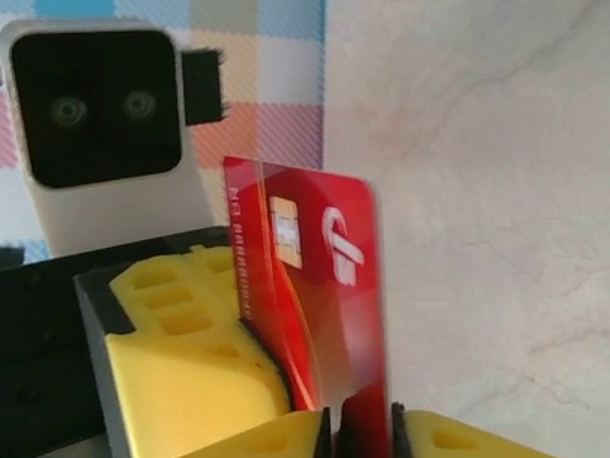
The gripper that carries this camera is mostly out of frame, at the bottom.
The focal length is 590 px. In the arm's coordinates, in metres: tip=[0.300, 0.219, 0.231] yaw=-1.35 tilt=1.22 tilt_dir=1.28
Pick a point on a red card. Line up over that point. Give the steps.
Red card: pixel (320, 278)
Spot straight below the gripper: right of the picture
Offset right in the picture ≈ 0.002 m
Offset up in the picture ≈ 0.026 m
Picture right, in the arm's axes = (cos(yaw), sin(yaw)) = (cos(-1.35), sin(-1.35)) = (0.219, -0.976)
Picture up, in the arm's axes = (-sin(yaw), cos(yaw)) = (0.976, 0.219)
Move = offset right × picture right + offset up × picture up = 0.002 × (0.219, -0.976) + 0.026 × (0.976, 0.219) = (0.026, 0.004) m
Goal = tip + move = (0.300, 0.219) + (0.026, 0.004) = (0.326, 0.223) m
Distance to move = √(0.026² + 0.004²) = 0.026 m
Lined up already (within 0.02 m)? 0.026 ≥ 0.02, so no
